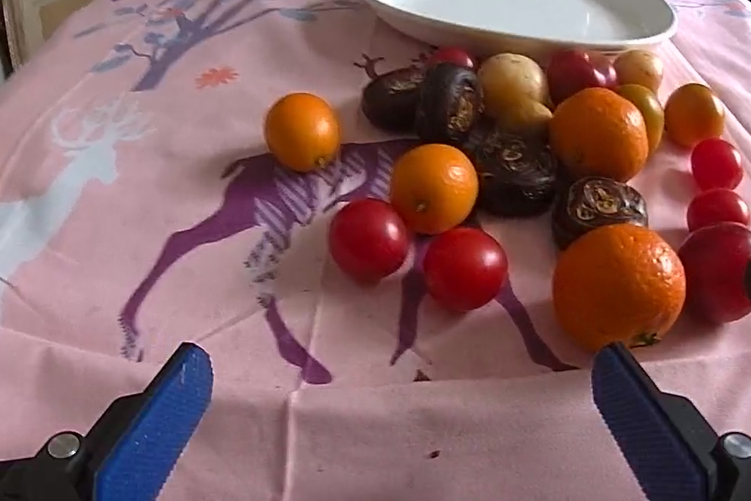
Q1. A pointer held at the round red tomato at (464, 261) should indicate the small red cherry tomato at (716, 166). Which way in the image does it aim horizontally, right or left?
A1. right

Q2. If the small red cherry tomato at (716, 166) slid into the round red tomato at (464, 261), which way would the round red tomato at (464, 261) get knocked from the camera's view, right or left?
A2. left

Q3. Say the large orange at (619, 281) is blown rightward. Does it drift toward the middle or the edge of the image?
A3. the edge

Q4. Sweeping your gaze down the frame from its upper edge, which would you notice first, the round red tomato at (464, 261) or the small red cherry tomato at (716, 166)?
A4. the small red cherry tomato

